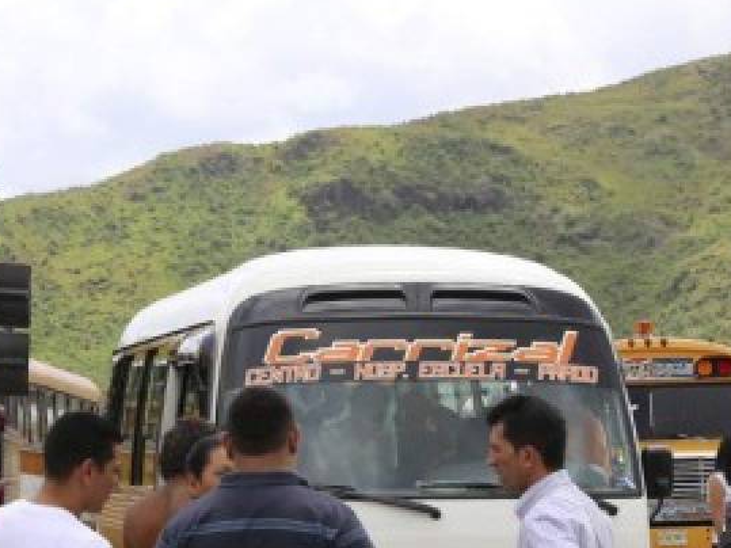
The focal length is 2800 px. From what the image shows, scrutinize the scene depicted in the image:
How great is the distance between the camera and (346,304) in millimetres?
14418

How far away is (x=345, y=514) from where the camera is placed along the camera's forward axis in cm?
711

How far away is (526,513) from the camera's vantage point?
8.09 m

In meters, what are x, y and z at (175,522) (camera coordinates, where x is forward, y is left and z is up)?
(7.21, 0.49, -0.64)

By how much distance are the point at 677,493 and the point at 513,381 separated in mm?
18149

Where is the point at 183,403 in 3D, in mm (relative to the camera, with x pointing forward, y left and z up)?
(15386, 1001, -713)

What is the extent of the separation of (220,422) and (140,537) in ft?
12.3

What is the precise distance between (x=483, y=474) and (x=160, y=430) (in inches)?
117

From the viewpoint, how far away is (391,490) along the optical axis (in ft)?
45.3

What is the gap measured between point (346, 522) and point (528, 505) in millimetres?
1142

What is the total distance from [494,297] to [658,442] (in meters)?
18.0

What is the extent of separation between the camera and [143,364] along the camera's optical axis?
17964 millimetres

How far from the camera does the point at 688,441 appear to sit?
3225 centimetres

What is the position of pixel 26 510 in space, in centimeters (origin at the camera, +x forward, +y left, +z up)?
(754, 92, -64)

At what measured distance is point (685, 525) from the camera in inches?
1259

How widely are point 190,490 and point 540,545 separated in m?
2.25

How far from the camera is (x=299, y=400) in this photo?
14.1 metres

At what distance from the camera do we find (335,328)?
46.9 feet
